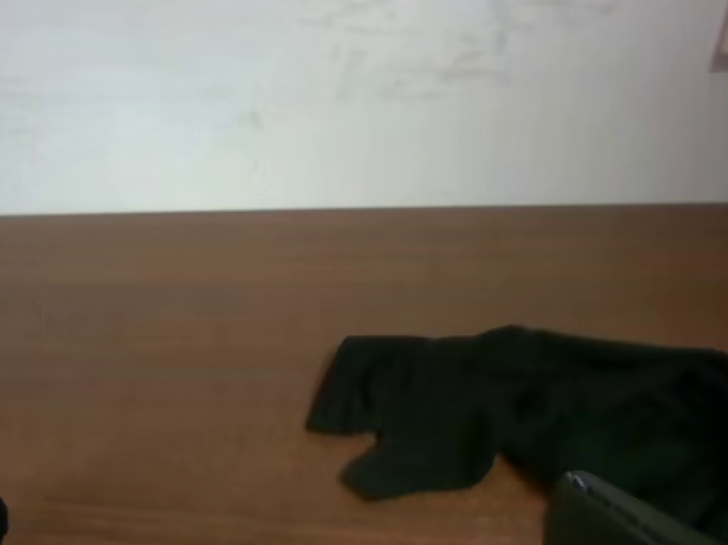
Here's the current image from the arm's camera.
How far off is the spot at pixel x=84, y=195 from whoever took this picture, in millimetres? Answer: 607 mm
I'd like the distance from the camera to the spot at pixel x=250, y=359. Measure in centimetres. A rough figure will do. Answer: 40 cm
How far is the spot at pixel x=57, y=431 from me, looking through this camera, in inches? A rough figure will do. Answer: 13 in
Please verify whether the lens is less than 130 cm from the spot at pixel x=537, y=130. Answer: yep
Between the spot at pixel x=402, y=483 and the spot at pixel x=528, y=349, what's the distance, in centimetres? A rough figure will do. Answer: 13 cm
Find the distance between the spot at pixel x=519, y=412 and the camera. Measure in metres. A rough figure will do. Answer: 0.34 m
